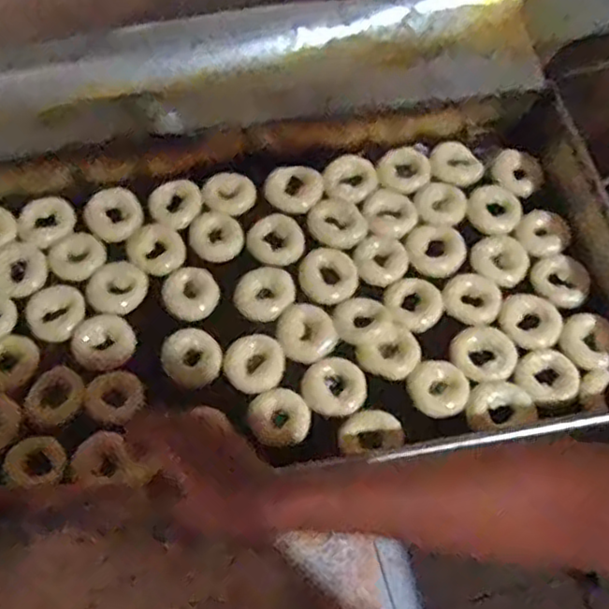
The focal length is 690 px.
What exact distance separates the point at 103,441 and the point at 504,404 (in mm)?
475

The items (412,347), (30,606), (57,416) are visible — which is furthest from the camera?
(412,347)

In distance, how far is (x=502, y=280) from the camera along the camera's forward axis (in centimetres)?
92.5

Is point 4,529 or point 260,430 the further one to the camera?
point 260,430

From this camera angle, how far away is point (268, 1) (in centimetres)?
92.2

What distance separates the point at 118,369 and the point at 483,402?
0.440 m

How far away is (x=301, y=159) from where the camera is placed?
993 millimetres

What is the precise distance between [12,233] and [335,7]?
523 mm

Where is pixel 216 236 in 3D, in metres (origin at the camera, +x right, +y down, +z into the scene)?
(-0.119, -0.091, 0.939)

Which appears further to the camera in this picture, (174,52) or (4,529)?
(174,52)

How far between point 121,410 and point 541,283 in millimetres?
560

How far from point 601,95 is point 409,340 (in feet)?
1.882

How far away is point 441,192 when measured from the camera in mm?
996

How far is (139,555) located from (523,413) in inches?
18.67

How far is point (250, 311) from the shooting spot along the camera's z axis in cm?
89.6

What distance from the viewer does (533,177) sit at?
1008mm

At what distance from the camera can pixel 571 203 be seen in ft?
3.113

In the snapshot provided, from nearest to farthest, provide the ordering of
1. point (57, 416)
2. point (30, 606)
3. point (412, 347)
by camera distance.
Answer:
point (30, 606) → point (57, 416) → point (412, 347)

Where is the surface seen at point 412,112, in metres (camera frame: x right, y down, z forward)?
(0.147, -0.263, 0.997)

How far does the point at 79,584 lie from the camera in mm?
617

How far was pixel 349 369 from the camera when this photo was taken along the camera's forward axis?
84.9cm

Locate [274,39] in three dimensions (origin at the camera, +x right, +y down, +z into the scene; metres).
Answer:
(-0.042, -0.351, 0.959)
